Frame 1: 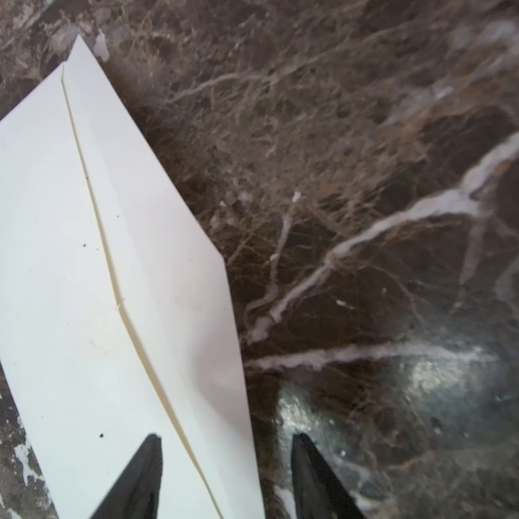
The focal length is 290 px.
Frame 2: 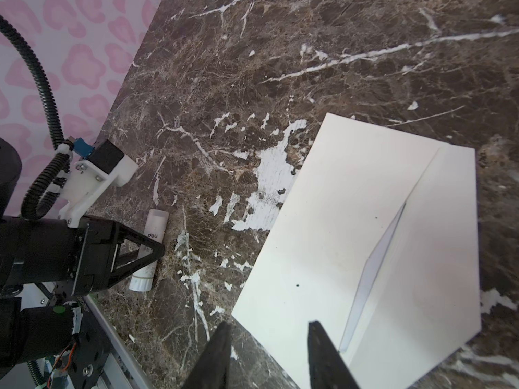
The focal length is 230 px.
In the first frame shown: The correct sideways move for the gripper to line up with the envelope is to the left.
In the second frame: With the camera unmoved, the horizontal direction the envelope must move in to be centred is left.
